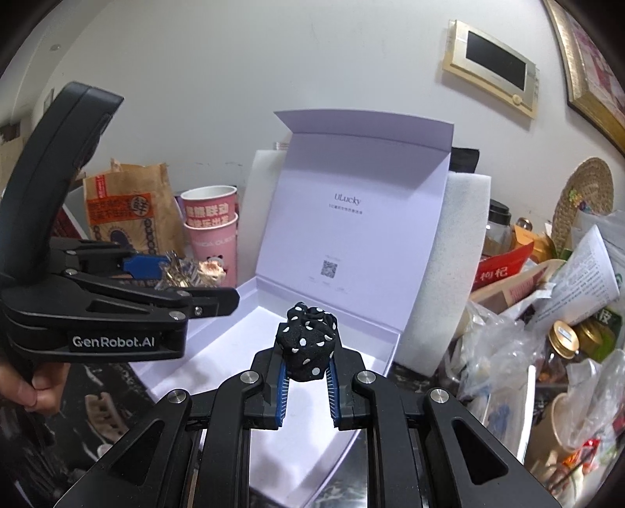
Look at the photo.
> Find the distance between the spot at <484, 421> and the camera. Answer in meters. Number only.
0.139
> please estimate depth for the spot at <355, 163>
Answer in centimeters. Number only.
28.0
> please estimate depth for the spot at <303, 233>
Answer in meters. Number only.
0.317
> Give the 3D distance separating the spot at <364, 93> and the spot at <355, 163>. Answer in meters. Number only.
0.261
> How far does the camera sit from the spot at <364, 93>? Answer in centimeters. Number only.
39.6
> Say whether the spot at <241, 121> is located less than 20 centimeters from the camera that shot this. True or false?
false
